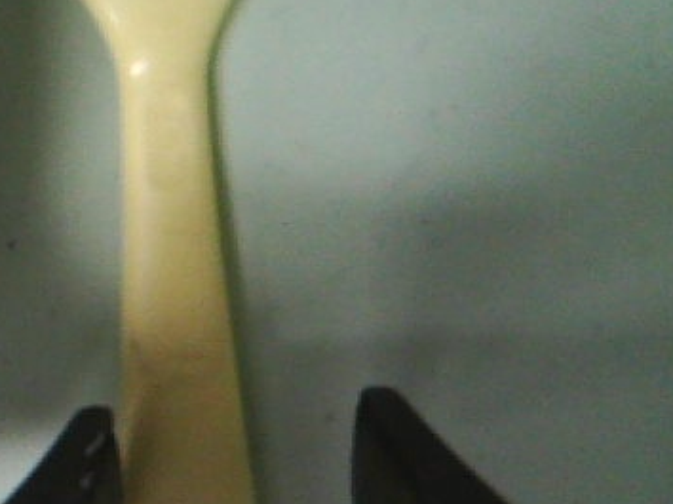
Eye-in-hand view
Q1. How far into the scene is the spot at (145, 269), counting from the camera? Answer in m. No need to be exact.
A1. approximately 0.13 m

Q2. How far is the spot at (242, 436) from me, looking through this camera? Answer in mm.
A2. approximately 130 mm

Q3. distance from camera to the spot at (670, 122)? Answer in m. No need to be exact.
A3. approximately 0.13 m

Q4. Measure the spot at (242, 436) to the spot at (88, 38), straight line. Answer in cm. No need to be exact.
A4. approximately 6 cm

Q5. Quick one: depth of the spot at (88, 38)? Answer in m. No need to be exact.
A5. approximately 0.12 m

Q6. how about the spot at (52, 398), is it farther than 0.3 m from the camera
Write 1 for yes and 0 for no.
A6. 0

